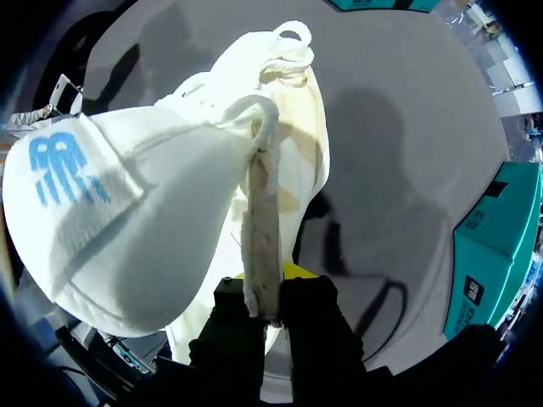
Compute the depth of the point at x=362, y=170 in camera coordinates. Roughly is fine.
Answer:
190 millimeters
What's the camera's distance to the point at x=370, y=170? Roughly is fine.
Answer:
189 millimeters
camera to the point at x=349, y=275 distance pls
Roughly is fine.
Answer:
208 millimeters
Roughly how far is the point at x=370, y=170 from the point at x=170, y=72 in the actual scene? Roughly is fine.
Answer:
322 millimeters
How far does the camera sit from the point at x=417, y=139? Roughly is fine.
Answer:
175 millimeters
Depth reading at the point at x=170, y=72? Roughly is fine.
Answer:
199 millimeters
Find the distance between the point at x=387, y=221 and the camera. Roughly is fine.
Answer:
193 millimeters
